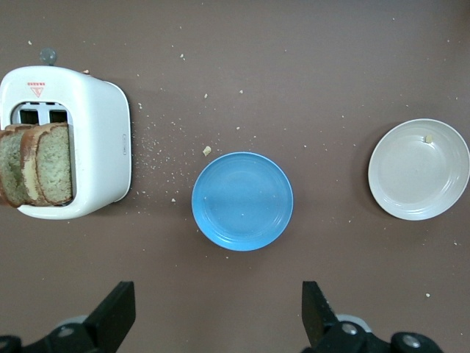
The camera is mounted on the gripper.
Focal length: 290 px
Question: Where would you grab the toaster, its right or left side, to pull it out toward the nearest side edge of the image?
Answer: left

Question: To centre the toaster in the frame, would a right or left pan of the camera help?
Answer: left

